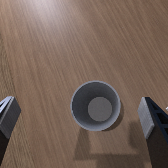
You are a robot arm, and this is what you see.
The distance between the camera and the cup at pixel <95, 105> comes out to 12 in.
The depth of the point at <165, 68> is 12 in.
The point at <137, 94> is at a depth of 12 in.
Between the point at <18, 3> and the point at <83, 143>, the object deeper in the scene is the point at <18, 3>.
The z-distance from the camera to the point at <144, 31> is 13 in.
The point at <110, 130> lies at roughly 12 in from the camera.
